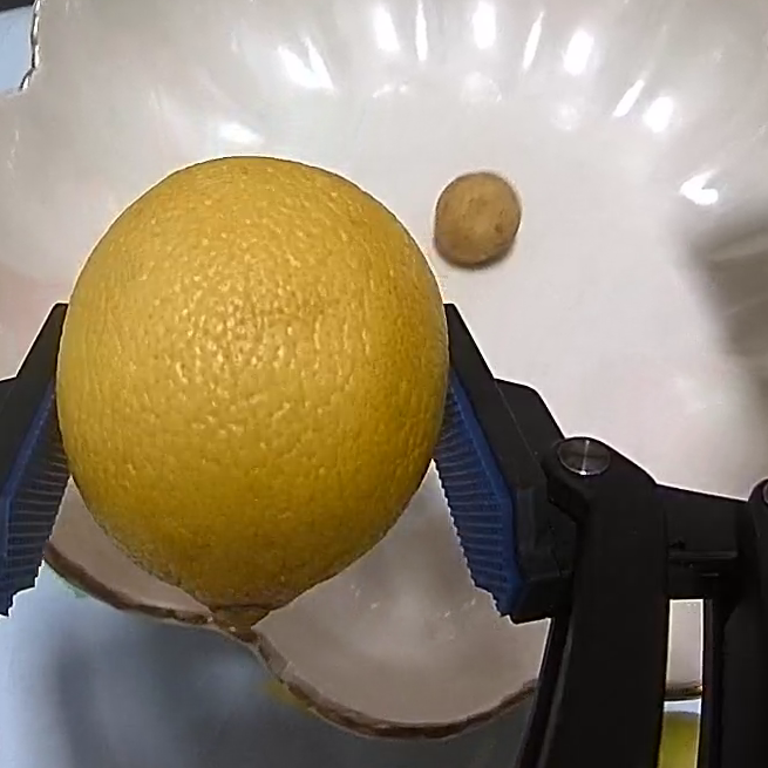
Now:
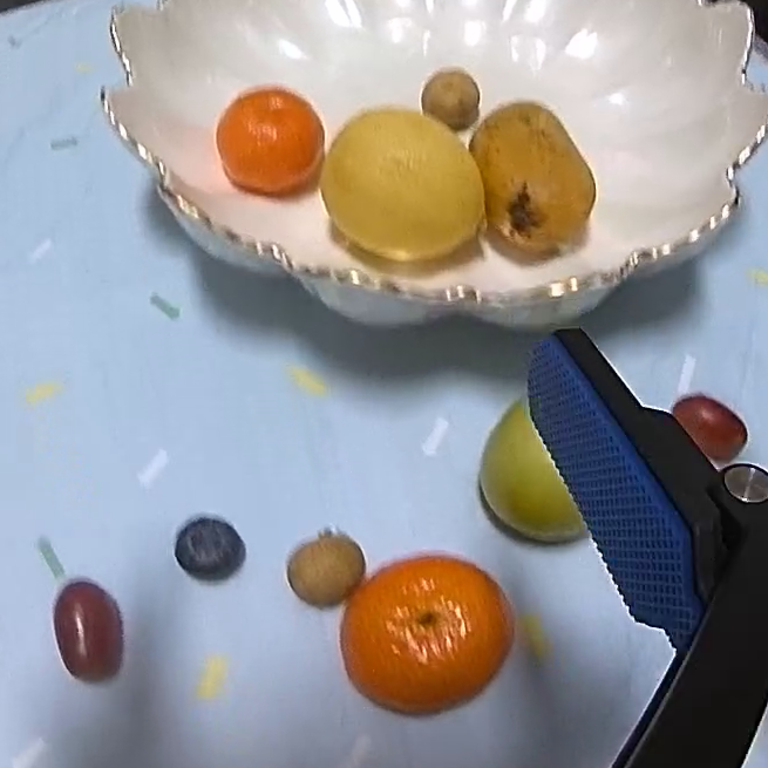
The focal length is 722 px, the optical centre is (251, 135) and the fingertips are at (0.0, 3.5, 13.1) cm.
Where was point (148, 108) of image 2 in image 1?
out of view
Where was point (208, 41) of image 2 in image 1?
[99, 126]
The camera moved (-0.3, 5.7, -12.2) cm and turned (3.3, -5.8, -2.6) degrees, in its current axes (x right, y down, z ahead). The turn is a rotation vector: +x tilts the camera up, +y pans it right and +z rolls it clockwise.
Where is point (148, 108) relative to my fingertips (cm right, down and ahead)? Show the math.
In image 1: out of view, so can't triangulate
Depth by eye ≈ 29.7 cm
Right of the camera = (x − centre x) × depth ÷ focal length = (148 − 251) × 29.7 ÷ 722 = -4.2 cm
Down from the camera = (y − centre y) × depth ÷ focal length = (108 − 135) × 29.7 ÷ 722 = -1.1 cm
From the fingertips = (right, down, depth) − fingertips = (-4.2, -1.1, 29.7) − (0.0, 3.5, 13.1) = (-4.2, -4.6, 16.6) cm
Between the fingers? no
